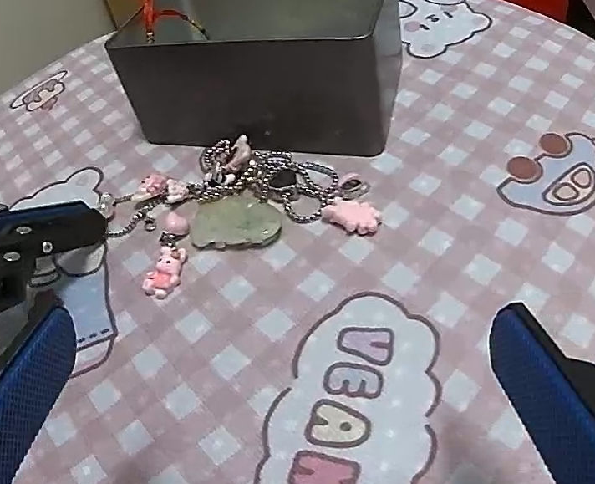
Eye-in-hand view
[request] Give me the depth of the surface at (13, 310). I need it in mm.
[reply] 227
[request] The surface at (22, 321) closer than the surface at (124, 416)?
[reply] nope
[request] Tell me how far into the scene the surface at (417, 256) sits, measured from the camera. I need it in mm.
[reply] 214
[request] How far does the surface at (22, 321) sit from the surface at (417, 256) in mm?
[reply] 185
[request] How far is the surface at (87, 62) from me, looking through this camera in mm?
[reply] 377
[request] Is the surface at (82, 212) nearer the camera than the surface at (369, 345), or is it the reverse?
[reply] surface at (369, 345)
[request] Give me the direct distance from the surface at (87, 62) to the surface at (124, 416). I need it in mm.
[reply] 303
